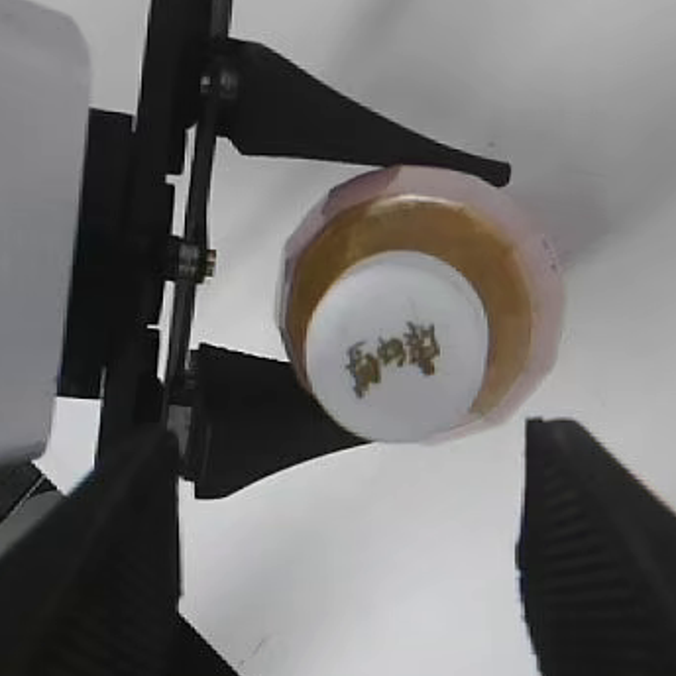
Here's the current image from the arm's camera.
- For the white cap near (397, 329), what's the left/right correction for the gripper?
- Right 9 mm
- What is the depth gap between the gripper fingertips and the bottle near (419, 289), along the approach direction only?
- 58 mm
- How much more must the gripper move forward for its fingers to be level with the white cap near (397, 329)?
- 54 mm
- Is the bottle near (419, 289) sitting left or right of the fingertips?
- Right
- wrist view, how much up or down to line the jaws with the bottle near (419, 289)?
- Up 2 mm
